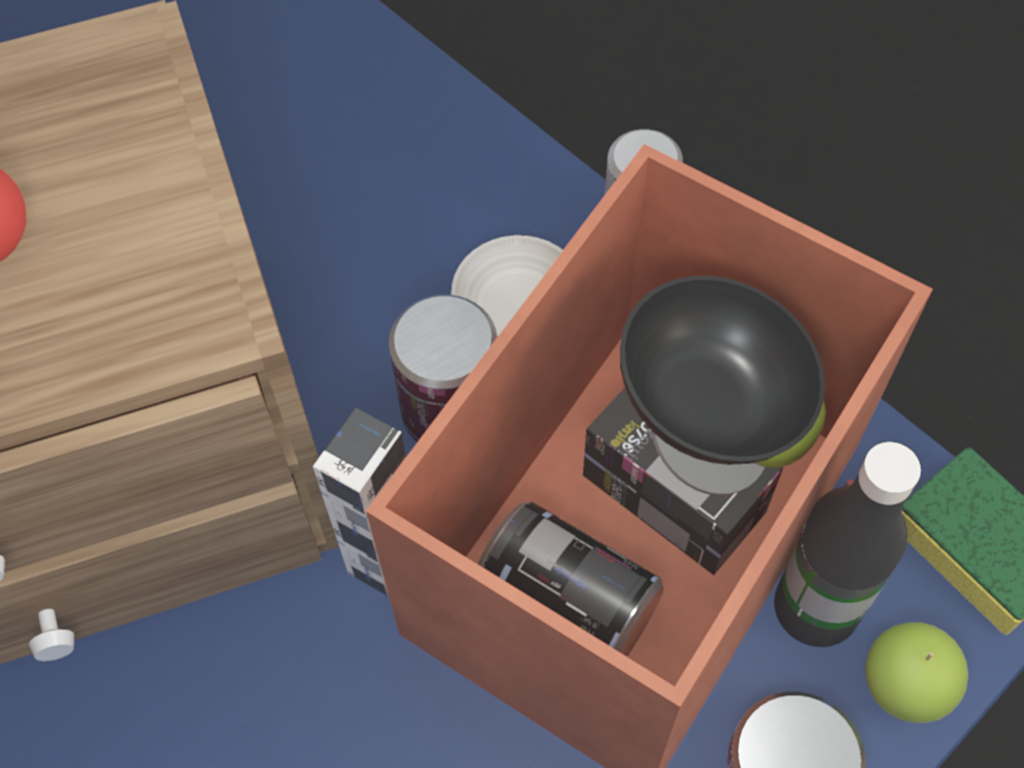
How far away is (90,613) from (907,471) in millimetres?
530

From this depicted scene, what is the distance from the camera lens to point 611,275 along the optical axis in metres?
0.95

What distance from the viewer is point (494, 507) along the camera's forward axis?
0.99 m

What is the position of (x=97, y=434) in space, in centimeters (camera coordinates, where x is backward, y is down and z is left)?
(-74.8, 2.7, 22.1)

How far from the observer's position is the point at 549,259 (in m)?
1.09

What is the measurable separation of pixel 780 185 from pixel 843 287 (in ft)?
3.73

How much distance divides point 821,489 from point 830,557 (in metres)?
0.05

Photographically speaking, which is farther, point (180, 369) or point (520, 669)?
point (520, 669)

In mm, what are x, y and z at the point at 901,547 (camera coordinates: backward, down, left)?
(-839, 98, -233)

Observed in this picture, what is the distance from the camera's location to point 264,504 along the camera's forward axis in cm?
87.6

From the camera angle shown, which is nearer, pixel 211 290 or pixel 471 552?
pixel 211 290

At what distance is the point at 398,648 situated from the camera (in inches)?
38.00

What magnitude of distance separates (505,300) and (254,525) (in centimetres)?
29.5

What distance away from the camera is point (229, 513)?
87.1 cm

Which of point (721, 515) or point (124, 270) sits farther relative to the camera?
point (721, 515)

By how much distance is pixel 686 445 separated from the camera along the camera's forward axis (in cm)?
81.0

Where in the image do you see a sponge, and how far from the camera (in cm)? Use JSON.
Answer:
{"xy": [973, 535], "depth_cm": 96.0}

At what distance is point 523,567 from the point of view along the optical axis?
914 millimetres
